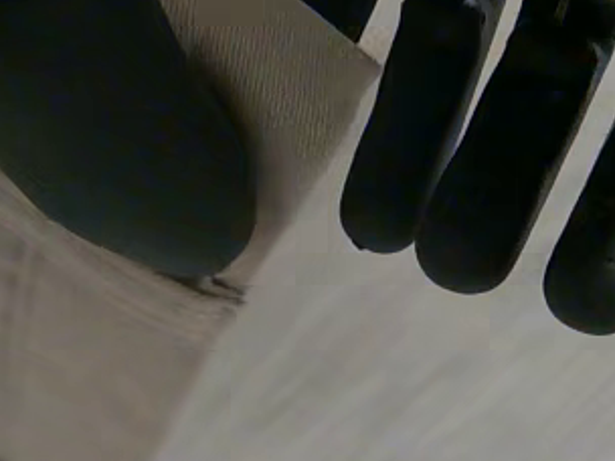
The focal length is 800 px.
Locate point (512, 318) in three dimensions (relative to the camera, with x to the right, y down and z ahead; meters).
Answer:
(0.153, 0.065, 0.583)

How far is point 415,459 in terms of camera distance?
0.577 m

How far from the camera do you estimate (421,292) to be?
60.2 centimetres

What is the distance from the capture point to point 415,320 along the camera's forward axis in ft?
1.965

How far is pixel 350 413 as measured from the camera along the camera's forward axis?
23.44 inches

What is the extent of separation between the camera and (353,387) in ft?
1.966

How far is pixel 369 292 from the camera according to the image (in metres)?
0.612

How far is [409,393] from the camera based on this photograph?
23.18 inches

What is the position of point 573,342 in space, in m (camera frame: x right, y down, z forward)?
(0.195, 0.082, 0.569)

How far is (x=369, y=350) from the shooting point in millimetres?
603

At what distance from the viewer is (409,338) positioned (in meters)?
0.597
